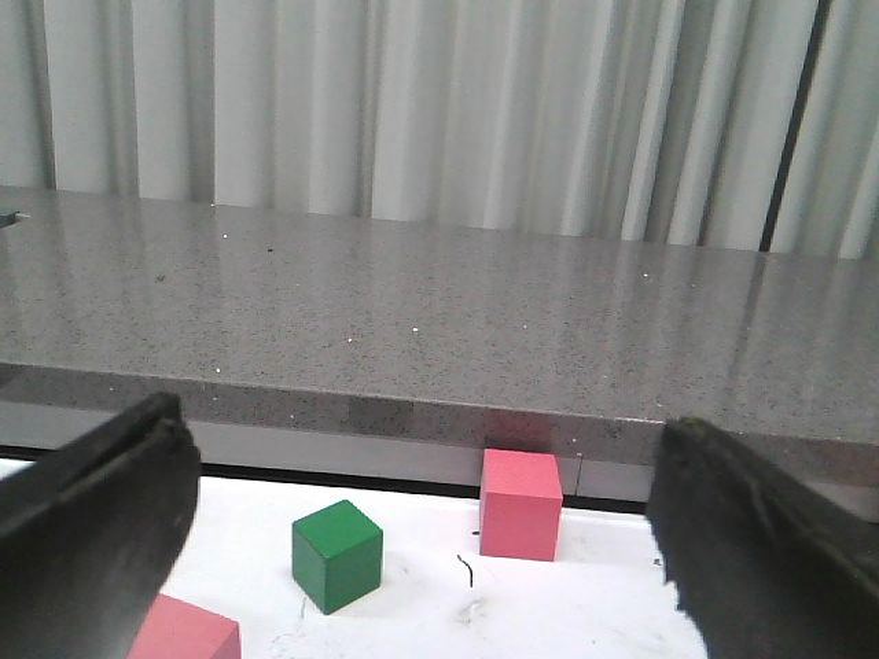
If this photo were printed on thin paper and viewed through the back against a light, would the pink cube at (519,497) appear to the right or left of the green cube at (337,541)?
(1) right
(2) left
2
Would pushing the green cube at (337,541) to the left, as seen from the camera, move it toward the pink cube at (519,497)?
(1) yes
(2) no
2
